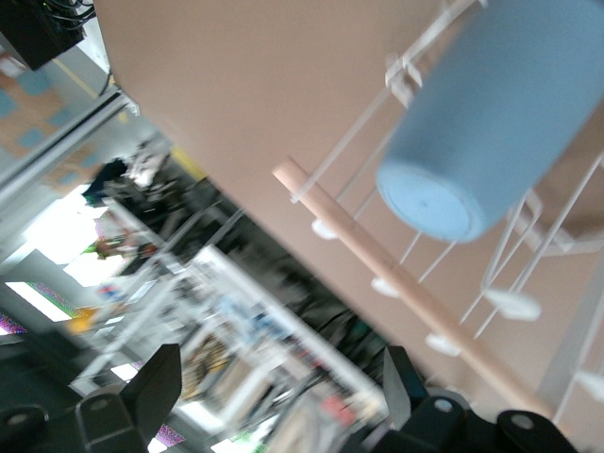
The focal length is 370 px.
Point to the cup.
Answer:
[491,118]

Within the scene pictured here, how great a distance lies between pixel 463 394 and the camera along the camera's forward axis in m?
0.921

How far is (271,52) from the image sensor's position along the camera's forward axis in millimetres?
396

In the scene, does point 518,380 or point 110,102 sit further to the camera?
point 110,102

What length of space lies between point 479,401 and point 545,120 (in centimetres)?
93.9

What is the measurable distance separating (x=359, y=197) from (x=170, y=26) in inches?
13.39

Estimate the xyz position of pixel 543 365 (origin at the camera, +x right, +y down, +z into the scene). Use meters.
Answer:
(0.362, 0.206, 0.551)

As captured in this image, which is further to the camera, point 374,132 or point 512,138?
point 374,132

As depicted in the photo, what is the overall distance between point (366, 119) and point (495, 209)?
26.4 centimetres

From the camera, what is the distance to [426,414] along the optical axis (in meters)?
0.102

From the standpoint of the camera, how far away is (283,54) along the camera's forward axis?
0.387 meters

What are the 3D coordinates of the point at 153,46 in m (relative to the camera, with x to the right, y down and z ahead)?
(-0.229, -0.278, 0.548)

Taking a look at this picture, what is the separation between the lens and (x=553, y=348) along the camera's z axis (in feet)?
1.629

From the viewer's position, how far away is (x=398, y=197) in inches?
6.58

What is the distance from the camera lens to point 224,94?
1.730ft

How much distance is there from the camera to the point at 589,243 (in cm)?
31.9

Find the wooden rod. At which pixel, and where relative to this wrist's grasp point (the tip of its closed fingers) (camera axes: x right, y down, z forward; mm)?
[397, 288], offset (64, -29, 46)

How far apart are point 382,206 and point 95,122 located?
1.999ft

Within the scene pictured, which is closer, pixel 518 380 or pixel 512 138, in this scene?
pixel 512 138
